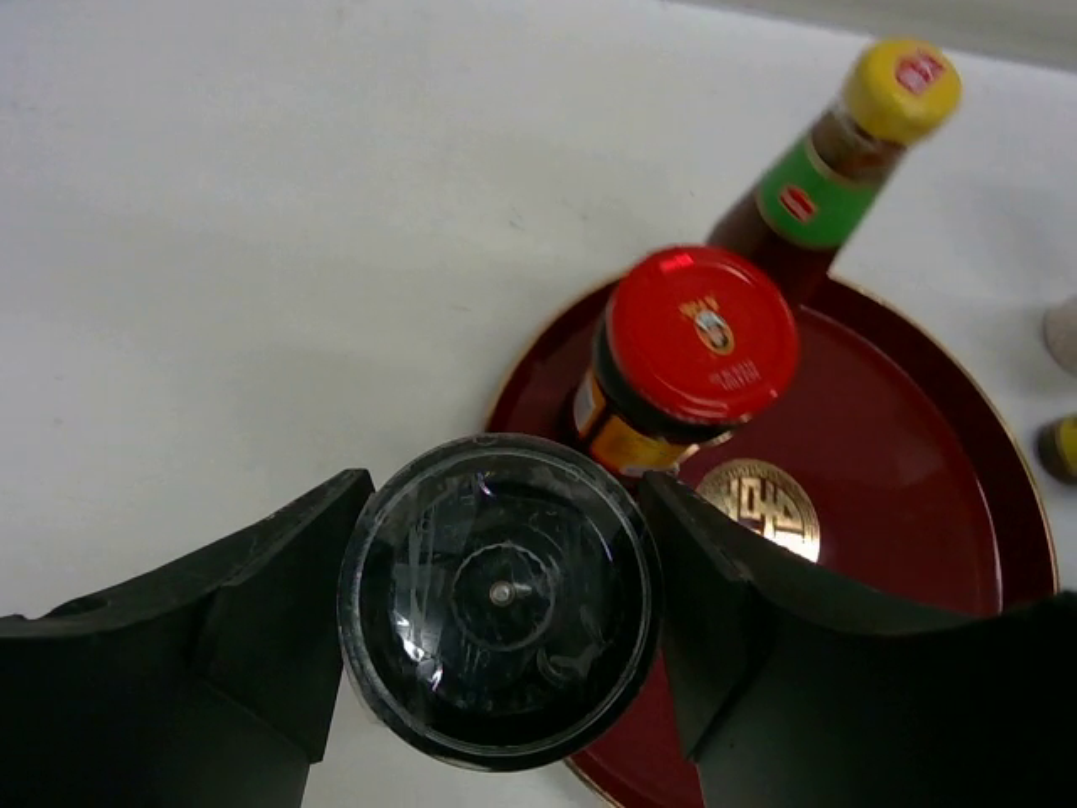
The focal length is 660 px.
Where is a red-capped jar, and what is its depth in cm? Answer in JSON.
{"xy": [697, 345], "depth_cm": 21.8}
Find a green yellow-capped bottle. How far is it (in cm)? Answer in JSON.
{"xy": [805, 206], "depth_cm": 23.3}
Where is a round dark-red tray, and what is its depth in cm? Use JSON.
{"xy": [906, 462], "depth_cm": 36.5}
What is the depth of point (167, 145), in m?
0.376
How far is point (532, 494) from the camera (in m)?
0.134
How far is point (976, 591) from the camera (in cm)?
34.3
